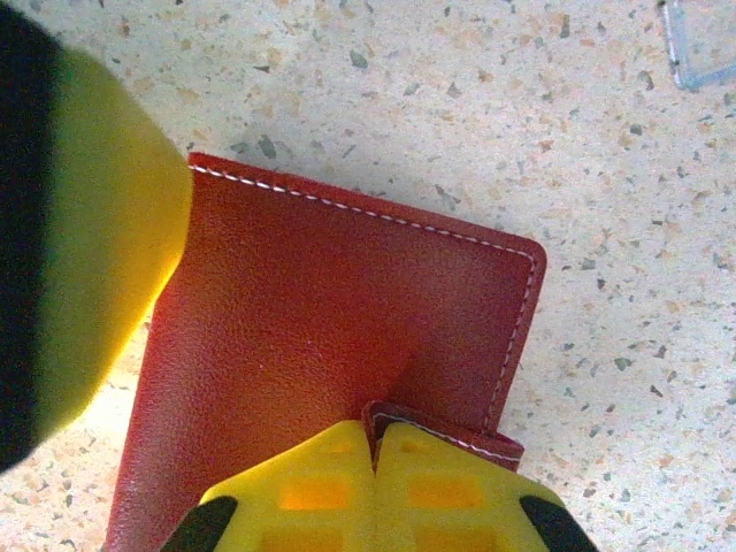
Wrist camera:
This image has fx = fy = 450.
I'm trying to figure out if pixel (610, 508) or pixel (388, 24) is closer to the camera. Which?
pixel (388, 24)
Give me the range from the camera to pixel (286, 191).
3.5 inches
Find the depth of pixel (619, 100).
3.9 inches
